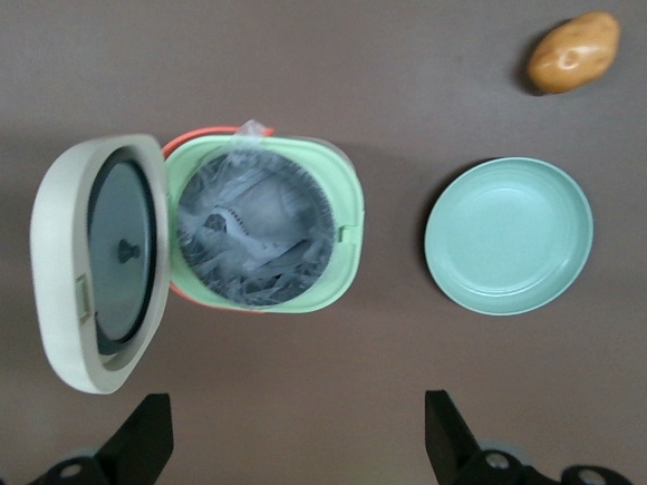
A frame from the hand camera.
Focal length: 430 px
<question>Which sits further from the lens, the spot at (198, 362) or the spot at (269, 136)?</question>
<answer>the spot at (198, 362)</answer>
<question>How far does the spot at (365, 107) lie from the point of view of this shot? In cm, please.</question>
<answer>about 51.1 centimeters</answer>
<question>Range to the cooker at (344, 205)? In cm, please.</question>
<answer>about 37.6 centimeters</answer>
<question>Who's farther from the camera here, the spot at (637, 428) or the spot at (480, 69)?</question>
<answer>the spot at (637, 428)</answer>
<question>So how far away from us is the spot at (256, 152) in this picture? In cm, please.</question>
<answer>about 35.2 centimeters</answer>
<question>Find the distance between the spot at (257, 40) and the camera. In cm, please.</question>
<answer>about 50.0 centimeters</answer>
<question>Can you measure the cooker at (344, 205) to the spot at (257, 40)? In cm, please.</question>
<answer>about 25.7 centimeters</answer>
